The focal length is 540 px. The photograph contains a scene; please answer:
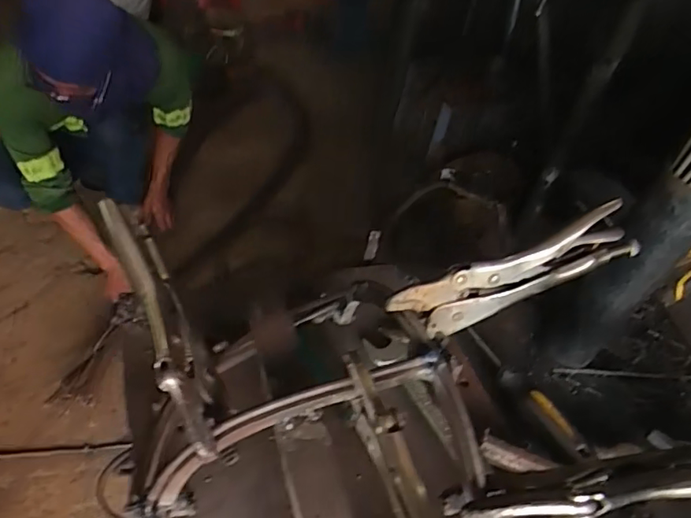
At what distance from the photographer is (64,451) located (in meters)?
1.138

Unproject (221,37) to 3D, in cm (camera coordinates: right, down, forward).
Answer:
(-42.2, -75.8, 184.1)

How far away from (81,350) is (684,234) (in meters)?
1.257

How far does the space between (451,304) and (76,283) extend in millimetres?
1286

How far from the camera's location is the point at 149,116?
1284mm

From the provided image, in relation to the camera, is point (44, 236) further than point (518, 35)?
No

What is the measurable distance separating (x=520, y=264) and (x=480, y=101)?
158.4 centimetres

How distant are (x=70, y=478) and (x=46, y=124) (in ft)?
2.400

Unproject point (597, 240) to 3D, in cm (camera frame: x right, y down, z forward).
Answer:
(17.0, -1.3, 36.4)

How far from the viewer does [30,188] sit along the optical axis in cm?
116.4

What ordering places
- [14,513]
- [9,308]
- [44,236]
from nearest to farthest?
[14,513]
[9,308]
[44,236]

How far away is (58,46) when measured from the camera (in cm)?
99.0

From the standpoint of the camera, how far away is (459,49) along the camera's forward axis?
1.790 m

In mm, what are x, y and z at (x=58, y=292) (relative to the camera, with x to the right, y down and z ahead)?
(-730, 85, 1372)

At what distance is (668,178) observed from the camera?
361 millimetres

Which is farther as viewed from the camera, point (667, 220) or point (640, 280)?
point (640, 280)

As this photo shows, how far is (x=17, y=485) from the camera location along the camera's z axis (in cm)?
108.7

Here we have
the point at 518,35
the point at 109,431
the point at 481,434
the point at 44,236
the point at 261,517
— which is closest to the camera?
the point at 261,517

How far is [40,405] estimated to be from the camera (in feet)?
3.887

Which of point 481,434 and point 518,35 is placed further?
point 518,35

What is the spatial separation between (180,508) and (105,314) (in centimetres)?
108.4

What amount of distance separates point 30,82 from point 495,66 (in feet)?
4.446

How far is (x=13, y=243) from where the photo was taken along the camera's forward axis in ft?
4.752
